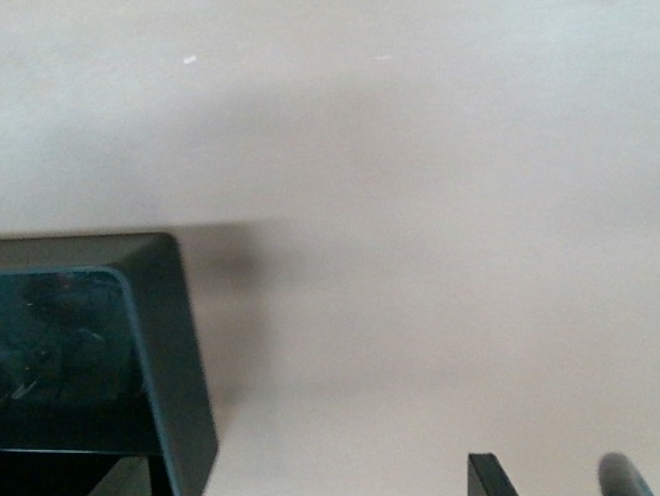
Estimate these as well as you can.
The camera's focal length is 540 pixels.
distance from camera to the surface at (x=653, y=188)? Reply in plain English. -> From the lens, the surface at (x=653, y=188) is about 37.2 centimetres away.
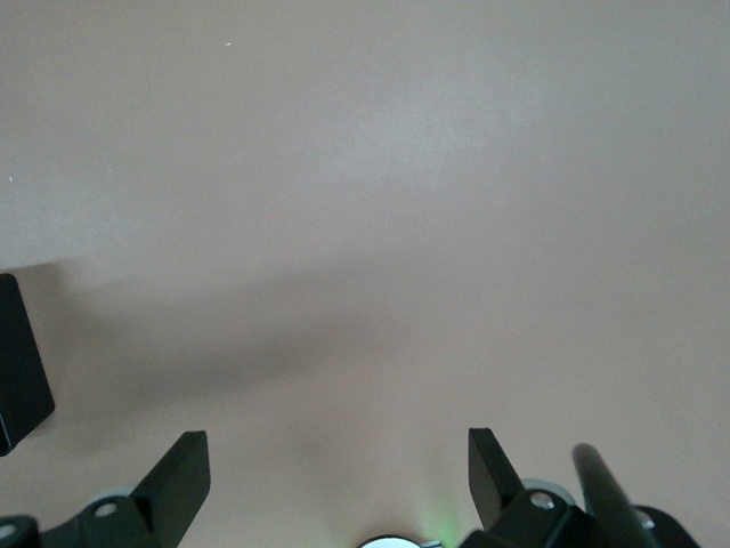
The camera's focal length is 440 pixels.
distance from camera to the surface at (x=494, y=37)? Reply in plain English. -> From the lens, the surface at (x=494, y=37) is about 59.4 centimetres away.
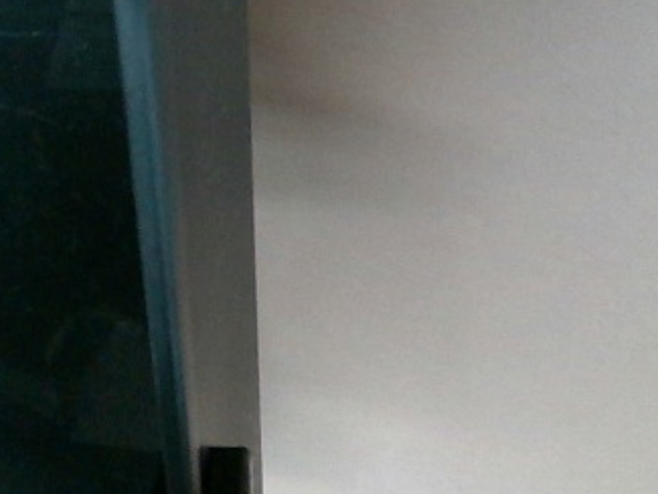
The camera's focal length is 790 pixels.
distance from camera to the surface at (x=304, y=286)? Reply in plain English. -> From the lens, the surface at (x=304, y=286) is about 32.4 centimetres away.
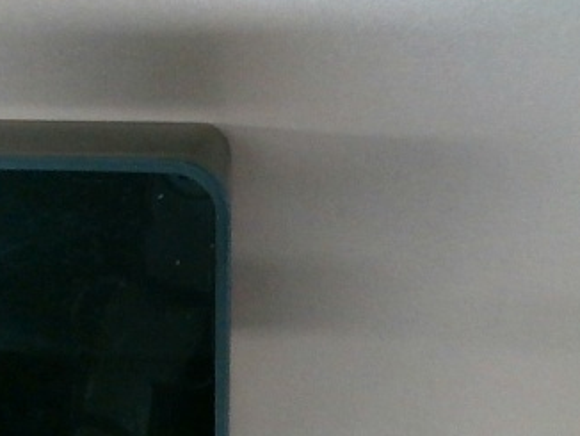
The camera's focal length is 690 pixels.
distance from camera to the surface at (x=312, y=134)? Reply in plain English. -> From the lens, the surface at (x=312, y=134) is about 28.2 centimetres away.
